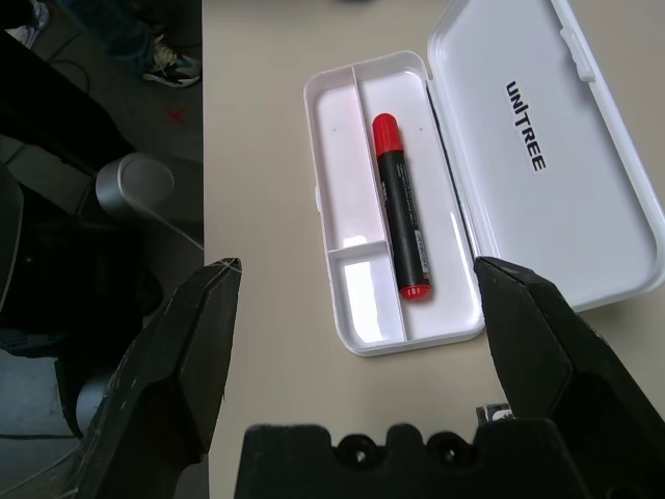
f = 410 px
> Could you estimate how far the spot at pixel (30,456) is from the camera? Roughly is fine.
1148 mm.
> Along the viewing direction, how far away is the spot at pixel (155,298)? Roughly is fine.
1022 mm.
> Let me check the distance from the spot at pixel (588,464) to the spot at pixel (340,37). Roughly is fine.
309 mm.
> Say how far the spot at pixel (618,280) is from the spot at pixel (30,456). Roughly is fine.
1487 mm.
